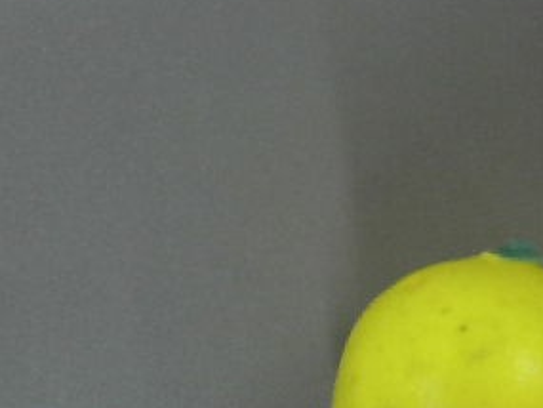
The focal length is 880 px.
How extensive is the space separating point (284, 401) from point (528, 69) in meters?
0.085

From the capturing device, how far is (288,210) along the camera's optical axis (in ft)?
0.597

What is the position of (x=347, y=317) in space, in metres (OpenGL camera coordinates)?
(0.016, -0.023, -0.185)

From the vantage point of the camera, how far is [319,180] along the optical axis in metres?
0.180

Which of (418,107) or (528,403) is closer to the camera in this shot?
(528,403)

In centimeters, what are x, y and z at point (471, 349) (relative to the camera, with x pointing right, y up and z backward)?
(3.2, -2.3, -13.9)

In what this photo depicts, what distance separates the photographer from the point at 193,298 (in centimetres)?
18.8

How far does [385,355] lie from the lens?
5.79 inches

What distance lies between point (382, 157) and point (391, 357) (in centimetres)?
4.7

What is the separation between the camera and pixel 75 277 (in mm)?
189

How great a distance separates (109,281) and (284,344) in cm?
3.8

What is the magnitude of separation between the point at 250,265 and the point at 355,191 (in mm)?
26

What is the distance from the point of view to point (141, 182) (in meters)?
0.184

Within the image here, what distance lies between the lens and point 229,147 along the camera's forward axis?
0.181 m

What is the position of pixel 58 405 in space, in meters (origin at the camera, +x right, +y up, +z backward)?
(-0.043, -0.041, -0.195)

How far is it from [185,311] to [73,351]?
0.025m

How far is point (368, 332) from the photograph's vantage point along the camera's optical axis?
6.04 inches

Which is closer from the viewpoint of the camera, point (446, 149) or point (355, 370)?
point (355, 370)

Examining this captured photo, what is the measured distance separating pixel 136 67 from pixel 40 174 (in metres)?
0.029

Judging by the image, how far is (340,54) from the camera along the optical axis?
0.175m
